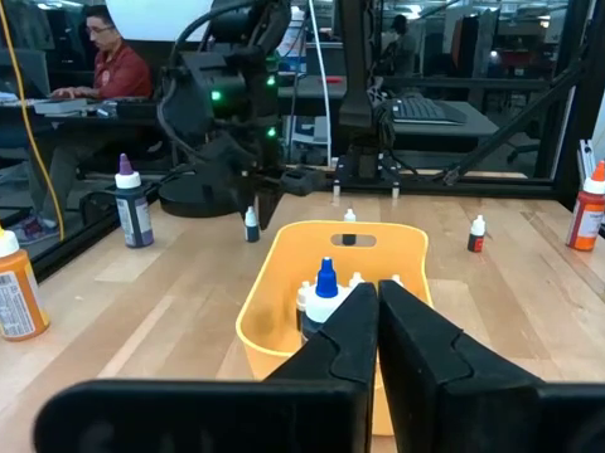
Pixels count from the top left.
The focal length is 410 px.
Operator: How far is the spot at 454,219 away from the spot at 6,196 in millimeters? Digits only.
Robot: 3470
Operator: Tell me the distance between the camera and the spot at 419,371. In millimeters, please. Digits only.
Robot: 66
Operator: How far does the spot at 362,326 lie from the point of view of this shot in millimeters? Digits only.
Robot: 76
Operator: Work out how far the spot at 419,371 is from the spot at 497,225. In millimeters, please. Digits only.
Robot: 608
Operator: Based on this photo, what's the distance between the spot at 285,170 and the spot at 362,326 in millimeters? Digits only.
Robot: 443
Operator: How far into the scene is the spot at 285,170, counting from the camera in millimeters? Digits only.
Robot: 508
Operator: depth of the spot at 497,225
In millimeters, please. Digits only.
Robot: 604
Operator: Compared to the spot at 455,269, how much farther from the lens is the spot at 6,196 in millimeters? Digits only.
Robot: 2668
